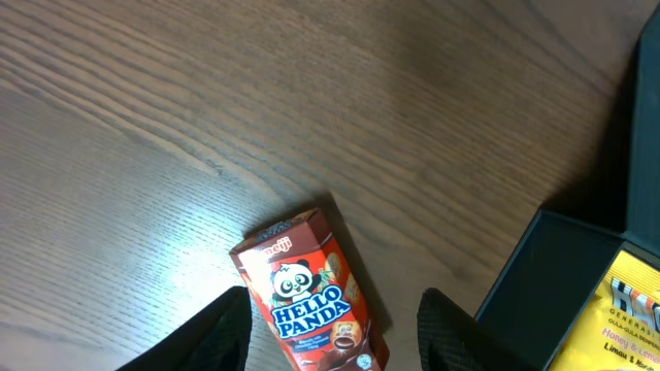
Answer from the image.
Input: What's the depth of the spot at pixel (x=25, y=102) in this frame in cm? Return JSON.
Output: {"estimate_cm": 25.7}
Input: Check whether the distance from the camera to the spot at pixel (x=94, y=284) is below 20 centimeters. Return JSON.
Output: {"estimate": false}
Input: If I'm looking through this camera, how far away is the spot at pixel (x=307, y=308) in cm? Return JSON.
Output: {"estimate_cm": 25.1}
